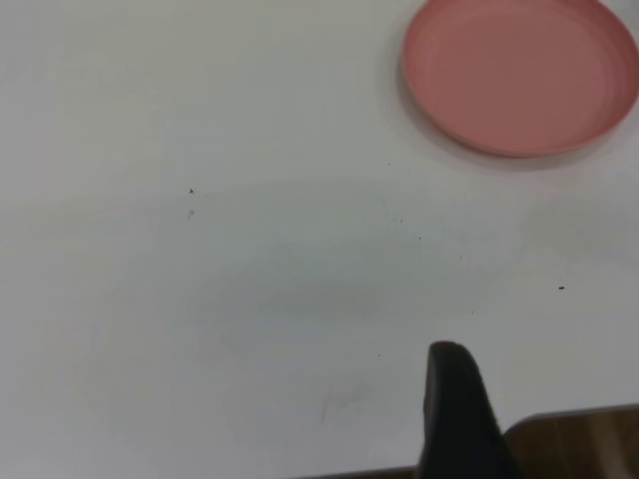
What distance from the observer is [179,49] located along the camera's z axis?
529 mm

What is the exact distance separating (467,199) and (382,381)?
0.506 feet

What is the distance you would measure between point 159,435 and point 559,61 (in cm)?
42.7

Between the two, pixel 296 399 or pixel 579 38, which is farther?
pixel 579 38

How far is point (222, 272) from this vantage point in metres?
0.438

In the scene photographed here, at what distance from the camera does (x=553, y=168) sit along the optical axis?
47.1cm

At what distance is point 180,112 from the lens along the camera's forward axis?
501 millimetres

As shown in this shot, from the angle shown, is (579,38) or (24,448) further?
(579,38)

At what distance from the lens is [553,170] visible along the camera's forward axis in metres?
0.470

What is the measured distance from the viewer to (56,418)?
39.4cm

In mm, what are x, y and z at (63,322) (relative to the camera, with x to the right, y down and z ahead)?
(-180, 53, 423)

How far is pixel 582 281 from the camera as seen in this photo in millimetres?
427

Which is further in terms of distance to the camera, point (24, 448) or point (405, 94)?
point (405, 94)

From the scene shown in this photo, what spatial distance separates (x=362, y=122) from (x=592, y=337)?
234 mm

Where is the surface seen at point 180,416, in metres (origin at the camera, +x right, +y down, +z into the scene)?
(-0.094, 0.109, 0.394)

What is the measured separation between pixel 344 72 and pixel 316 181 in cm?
11.1

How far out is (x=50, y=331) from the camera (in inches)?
16.53

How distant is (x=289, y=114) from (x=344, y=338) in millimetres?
196

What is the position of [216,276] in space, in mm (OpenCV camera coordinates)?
(-79, 22, 437)

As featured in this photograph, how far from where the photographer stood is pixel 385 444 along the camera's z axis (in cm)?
38.5

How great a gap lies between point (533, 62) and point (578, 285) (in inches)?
7.99
